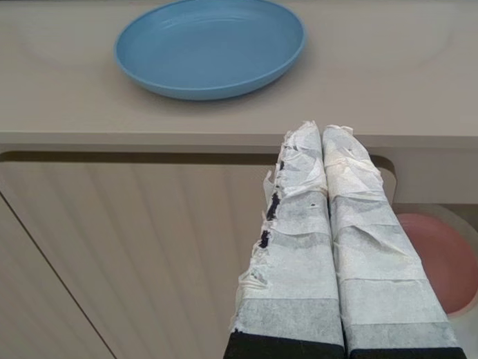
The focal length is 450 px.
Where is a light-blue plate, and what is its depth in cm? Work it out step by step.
Location: (209, 45)
Endpoints: (114, 57), (307, 39)
Size in pixels = √((307 − 114)² + (57 − 39)²) = 194 px
Physical size ≈ 19.8 cm
Distance = focal length × physical size ÷ size in pixels = 450 × 19.8 ÷ 194 = 45.9 cm
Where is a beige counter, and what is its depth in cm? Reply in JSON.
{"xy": [462, 66], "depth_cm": 47.2}
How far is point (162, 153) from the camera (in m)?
0.428
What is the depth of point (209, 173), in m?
0.431
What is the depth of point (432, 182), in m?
0.439
